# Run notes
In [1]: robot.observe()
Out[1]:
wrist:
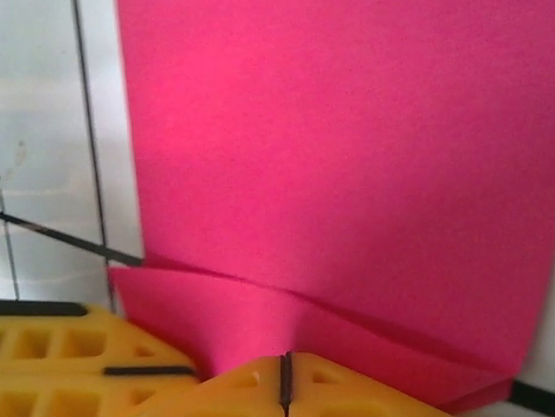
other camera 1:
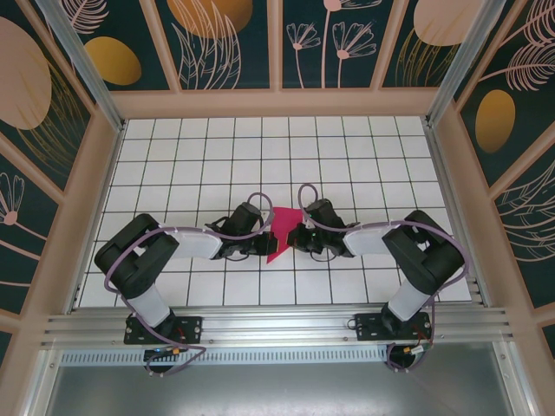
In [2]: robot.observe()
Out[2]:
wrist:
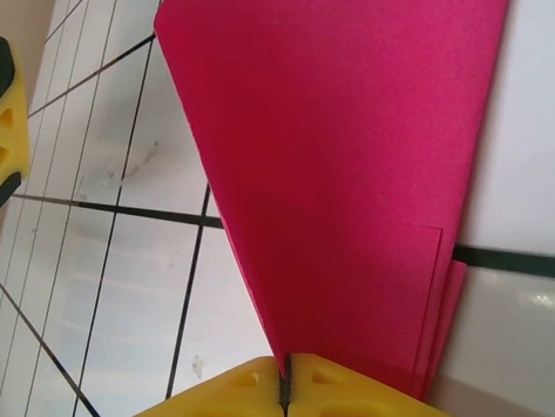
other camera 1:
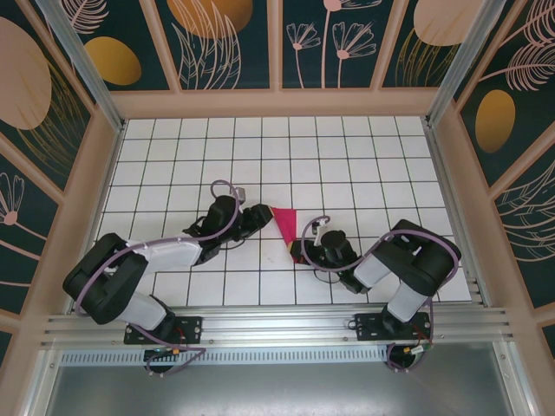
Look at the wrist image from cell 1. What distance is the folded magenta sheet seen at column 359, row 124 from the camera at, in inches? 3.0 inches
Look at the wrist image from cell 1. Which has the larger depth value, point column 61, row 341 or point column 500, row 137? point column 61, row 341
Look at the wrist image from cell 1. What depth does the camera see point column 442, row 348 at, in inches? 2.8 inches
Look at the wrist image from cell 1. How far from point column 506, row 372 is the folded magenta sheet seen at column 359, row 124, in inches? 1.7 inches
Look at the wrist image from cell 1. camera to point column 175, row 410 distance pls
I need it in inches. 2.7 inches
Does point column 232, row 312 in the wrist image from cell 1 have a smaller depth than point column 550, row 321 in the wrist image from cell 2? no
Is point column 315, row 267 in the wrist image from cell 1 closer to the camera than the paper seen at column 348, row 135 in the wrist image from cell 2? yes
